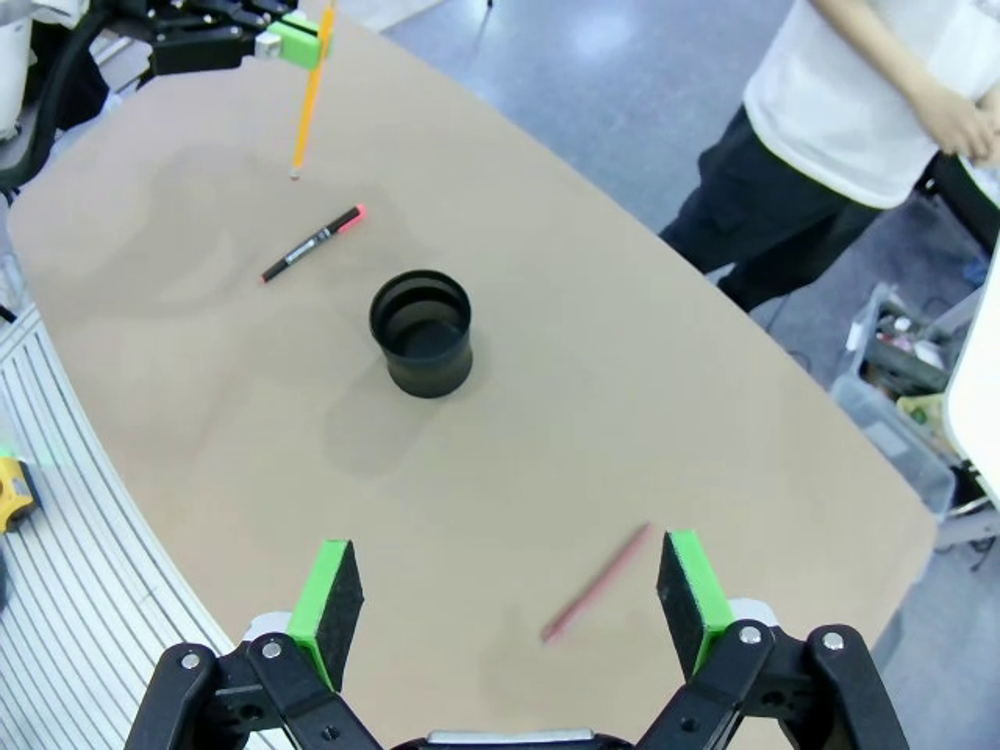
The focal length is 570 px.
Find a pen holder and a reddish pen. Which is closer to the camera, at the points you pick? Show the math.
Pen holder: pixel (422, 313), depth ≈ 51.5 cm
Reddish pen: pixel (355, 214), depth ≈ 58.4 cm
Compare the depths: 51.5 < 58.4
Closer: pen holder
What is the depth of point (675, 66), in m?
2.019
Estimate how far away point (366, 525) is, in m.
0.490
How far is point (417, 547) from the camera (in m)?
0.486
